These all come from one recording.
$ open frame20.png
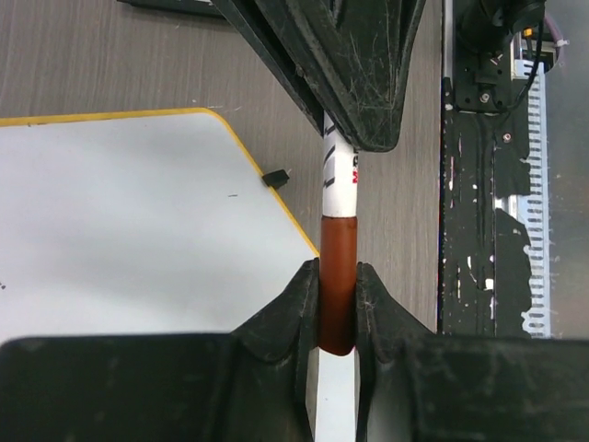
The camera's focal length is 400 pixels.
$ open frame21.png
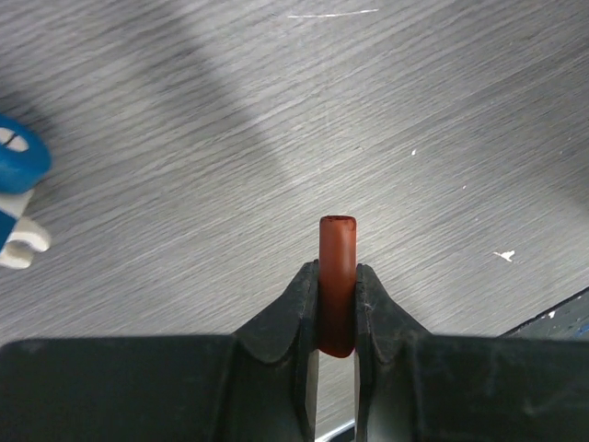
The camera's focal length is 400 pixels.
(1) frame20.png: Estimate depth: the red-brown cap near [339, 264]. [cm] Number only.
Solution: 11.5
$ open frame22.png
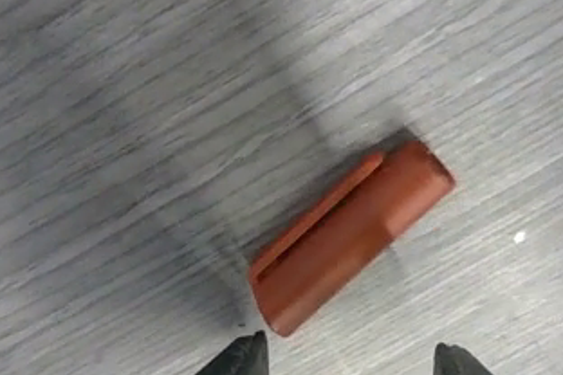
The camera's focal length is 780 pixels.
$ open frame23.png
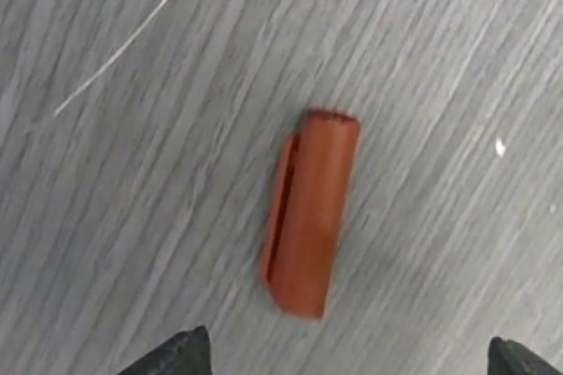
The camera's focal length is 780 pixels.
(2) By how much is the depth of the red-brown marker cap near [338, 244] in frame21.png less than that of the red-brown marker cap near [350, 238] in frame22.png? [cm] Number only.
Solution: 2.2
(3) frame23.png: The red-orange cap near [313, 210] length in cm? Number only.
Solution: 4.3
